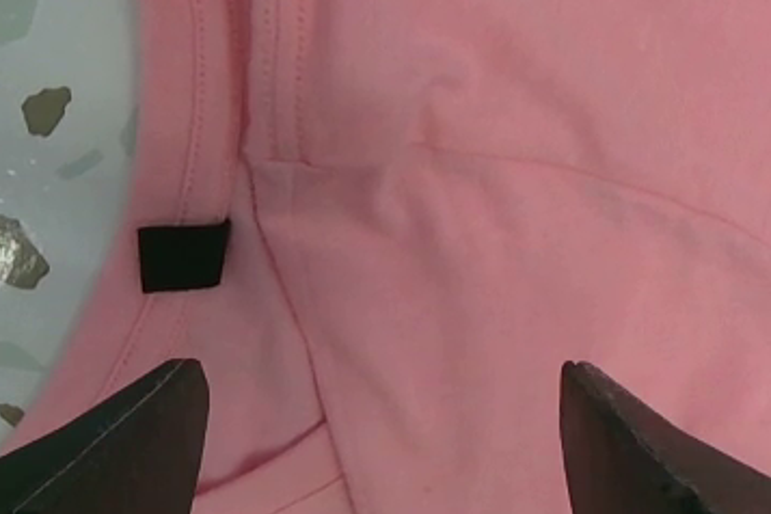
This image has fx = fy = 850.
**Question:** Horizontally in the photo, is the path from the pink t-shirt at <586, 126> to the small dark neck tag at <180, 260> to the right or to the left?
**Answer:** left

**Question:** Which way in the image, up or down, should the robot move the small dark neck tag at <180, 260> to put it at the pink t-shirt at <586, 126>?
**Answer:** up

